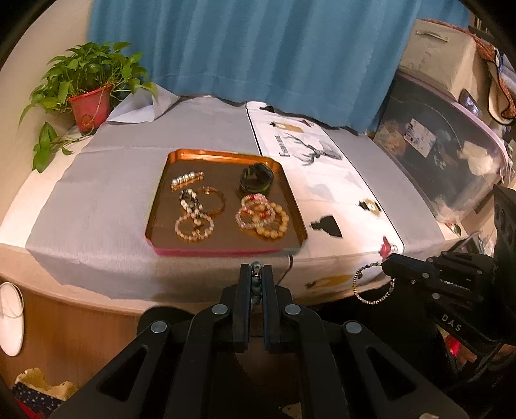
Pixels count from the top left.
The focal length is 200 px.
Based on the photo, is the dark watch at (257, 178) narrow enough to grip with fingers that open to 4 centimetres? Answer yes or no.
no
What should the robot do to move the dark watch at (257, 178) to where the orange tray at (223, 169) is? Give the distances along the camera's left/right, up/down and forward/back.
7.3 centimetres to the left / 2.7 centimetres up / 3.2 centimetres forward
